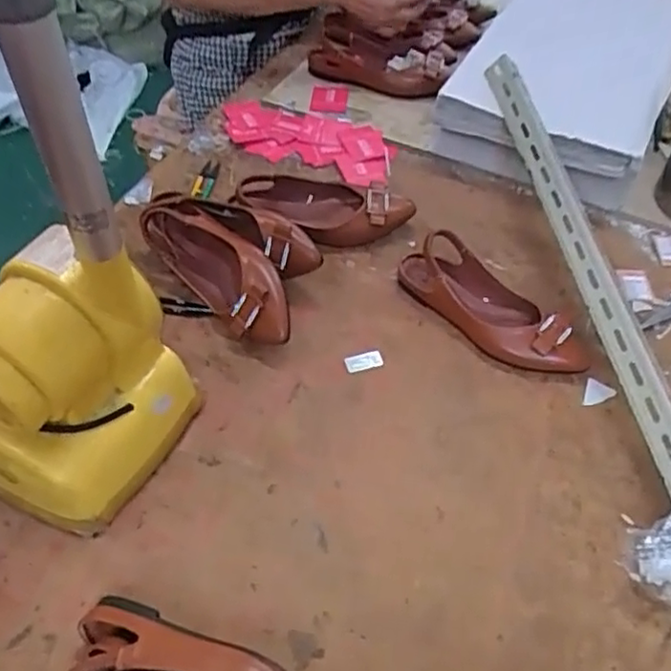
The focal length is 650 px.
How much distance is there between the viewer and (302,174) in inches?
35.32

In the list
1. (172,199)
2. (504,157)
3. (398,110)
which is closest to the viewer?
(172,199)

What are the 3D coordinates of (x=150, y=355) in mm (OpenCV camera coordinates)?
(-169, 18, 593)

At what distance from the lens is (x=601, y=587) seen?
1.847 ft

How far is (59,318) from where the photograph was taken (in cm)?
50.7

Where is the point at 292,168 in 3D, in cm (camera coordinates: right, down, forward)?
(-6.2, -23.7, 92.4)

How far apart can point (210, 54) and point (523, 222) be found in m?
0.68

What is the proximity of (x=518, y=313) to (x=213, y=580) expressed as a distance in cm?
44.4

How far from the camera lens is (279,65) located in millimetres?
1170

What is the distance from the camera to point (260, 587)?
562 millimetres

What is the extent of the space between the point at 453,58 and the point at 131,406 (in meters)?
0.80

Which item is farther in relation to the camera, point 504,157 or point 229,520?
point 504,157

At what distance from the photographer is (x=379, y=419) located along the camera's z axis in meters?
0.67

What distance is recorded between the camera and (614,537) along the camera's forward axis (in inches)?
23.20

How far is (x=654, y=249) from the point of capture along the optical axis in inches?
32.89

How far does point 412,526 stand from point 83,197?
39.5 cm

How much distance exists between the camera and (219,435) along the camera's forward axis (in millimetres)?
658

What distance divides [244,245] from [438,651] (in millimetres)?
461

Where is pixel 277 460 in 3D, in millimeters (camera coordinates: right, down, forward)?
(-57, 123, 644)

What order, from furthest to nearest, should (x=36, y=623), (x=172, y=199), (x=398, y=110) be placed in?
1. (x=398, y=110)
2. (x=172, y=199)
3. (x=36, y=623)

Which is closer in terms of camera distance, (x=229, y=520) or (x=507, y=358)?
(x=229, y=520)

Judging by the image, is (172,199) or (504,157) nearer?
(172,199)

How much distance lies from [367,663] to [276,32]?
1.03 m
